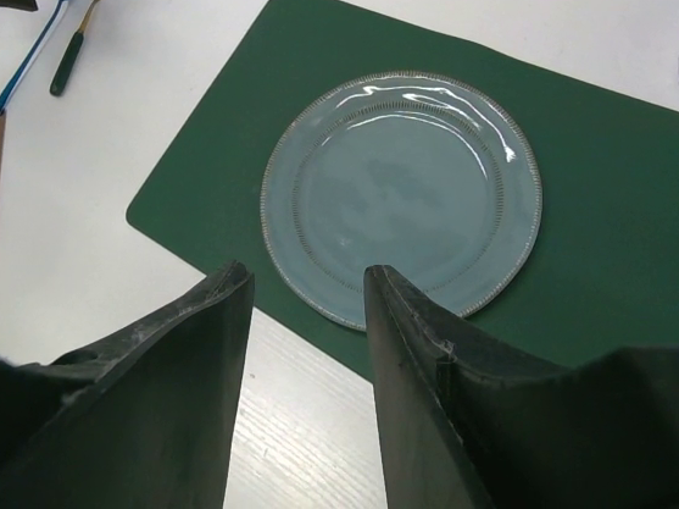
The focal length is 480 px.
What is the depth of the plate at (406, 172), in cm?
37.7
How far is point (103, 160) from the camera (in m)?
0.49
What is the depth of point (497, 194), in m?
0.37
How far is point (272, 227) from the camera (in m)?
0.40
